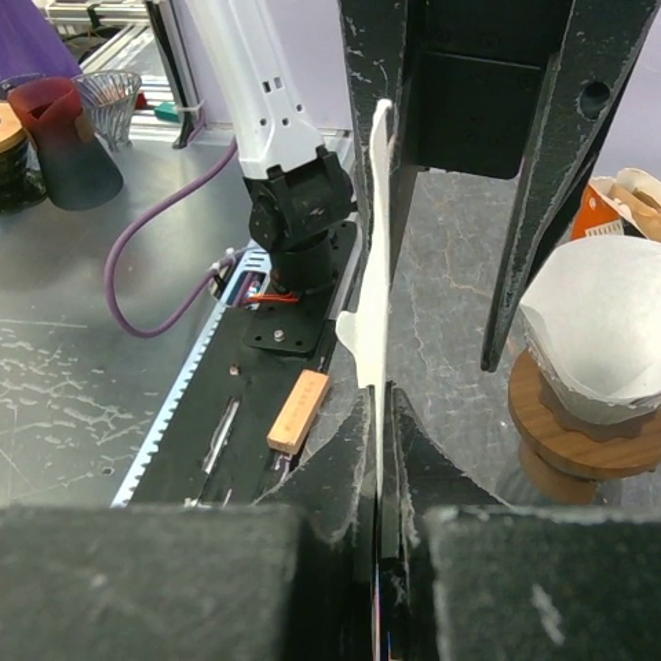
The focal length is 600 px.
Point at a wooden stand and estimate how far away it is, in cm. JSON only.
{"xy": [568, 460], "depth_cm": 31.6}
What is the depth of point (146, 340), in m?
0.577
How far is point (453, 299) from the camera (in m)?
0.602
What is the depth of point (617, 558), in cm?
3.2
